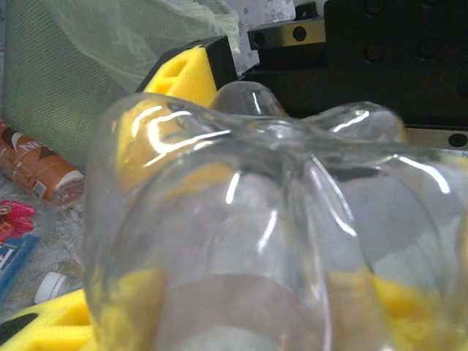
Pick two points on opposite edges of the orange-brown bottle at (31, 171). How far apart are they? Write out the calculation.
Actual span ≈ 5.4 cm
Endpoints: (21, 186), (47, 148)
Span in the image = sqrt((47 - 21)^2 + (186 - 148)^2) = 46 px
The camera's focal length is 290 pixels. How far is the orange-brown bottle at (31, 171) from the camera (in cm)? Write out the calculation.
Distance = focal length * actual span / span in the image = 290 * 5.4 / 46 = 34.0 cm
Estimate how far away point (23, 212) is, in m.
0.293
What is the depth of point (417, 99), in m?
0.103
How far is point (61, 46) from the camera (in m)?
0.312
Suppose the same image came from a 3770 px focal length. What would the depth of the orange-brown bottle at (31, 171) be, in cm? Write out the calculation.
Distance = focal length * actual span / span in the image = 3770 * 5.4 / 46 = 442.6 cm
